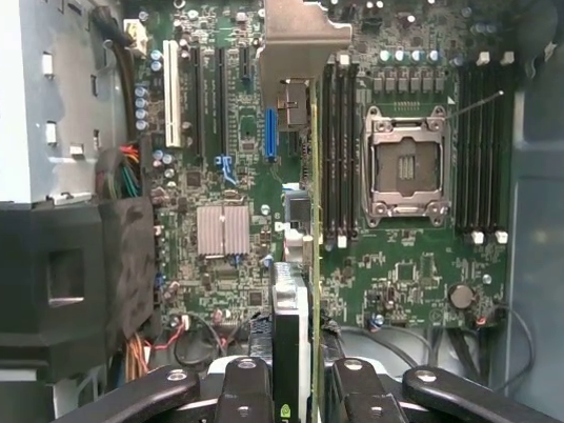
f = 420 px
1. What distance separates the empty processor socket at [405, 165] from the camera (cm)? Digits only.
35.6
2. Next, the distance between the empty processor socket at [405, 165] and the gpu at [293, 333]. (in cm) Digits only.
26.4
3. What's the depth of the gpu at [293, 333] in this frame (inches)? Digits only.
4.9
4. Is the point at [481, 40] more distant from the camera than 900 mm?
no
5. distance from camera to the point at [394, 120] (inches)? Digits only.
13.8
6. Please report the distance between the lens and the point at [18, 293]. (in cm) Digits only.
21.4
